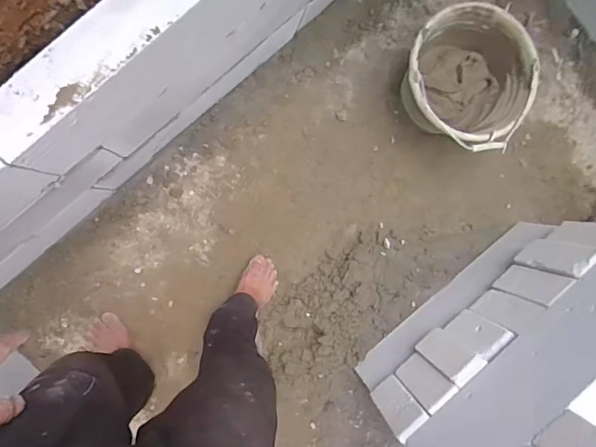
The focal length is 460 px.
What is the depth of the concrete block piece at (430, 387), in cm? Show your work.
Edge pixels: (404, 361), (445, 402)
Physical size ≈ 12.1 cm
Apparent size = √((445 - 404)² + (402 - 361)²) = 58 px
Distance = focal length × physical size / apparent size = 460 × 12.1 / 58 = 96.0 cm
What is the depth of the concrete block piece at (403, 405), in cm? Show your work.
Edge pixels: (377, 385), (416, 430)
Physical size ≈ 12.1 cm
Apparent size = √((416 - 377)² + (430 - 385)²) = 60 px
Distance = focal length × physical size / apparent size = 460 × 12.1 / 60 = 92.8 cm
